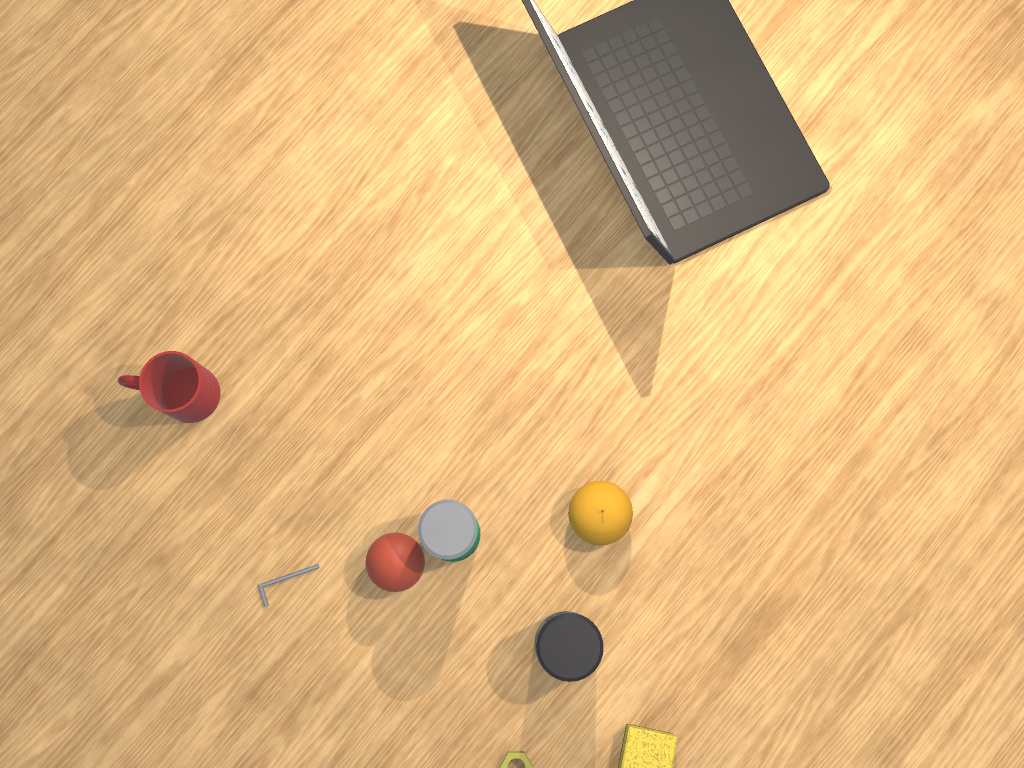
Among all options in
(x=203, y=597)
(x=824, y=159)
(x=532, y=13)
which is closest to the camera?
(x=532, y=13)

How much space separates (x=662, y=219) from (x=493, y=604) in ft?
1.70

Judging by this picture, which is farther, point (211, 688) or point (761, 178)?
point (761, 178)

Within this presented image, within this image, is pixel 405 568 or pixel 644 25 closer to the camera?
pixel 405 568

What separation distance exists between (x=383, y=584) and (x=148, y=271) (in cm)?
49.6

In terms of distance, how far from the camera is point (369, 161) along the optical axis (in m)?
1.51

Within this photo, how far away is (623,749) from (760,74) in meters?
0.85

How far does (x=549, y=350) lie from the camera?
4.803 feet

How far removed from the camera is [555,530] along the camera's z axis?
1426 mm

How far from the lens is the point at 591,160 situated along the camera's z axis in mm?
1506

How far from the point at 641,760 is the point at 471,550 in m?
0.31

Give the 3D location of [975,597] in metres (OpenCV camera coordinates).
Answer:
(0.552, 0.254, 1.412)

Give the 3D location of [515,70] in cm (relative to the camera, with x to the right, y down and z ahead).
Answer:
(0.5, -40.4, 152.7)

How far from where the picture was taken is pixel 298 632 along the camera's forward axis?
55.37 inches

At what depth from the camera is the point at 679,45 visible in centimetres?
151.9

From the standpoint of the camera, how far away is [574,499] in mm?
1383

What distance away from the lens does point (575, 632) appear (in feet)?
4.26
